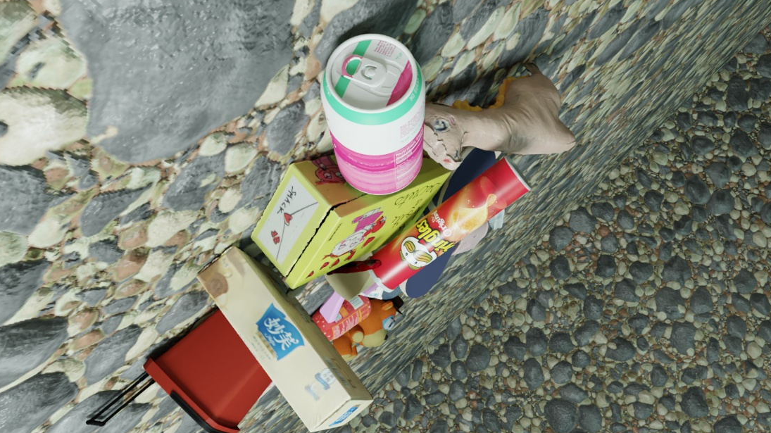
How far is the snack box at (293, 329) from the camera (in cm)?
72.0
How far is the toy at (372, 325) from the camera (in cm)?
131.6
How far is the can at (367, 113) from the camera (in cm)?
59.5
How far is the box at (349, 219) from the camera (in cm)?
74.2
